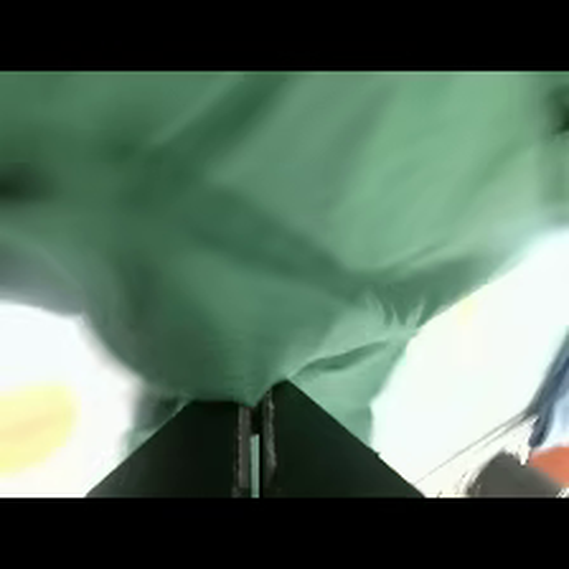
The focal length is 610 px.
[INFO] pixel [565, 397] observed depth: 71.2 centimeters.
[INFO] est. distance pixel [24, 468] to pixel [567, 295]: 49.4 centimeters.
[INFO] pixel [567, 285]–pixel [31, 334] distance: 48.5 centimeters.
[INFO] depth of pixel [44, 364]: 18.0 centimeters.
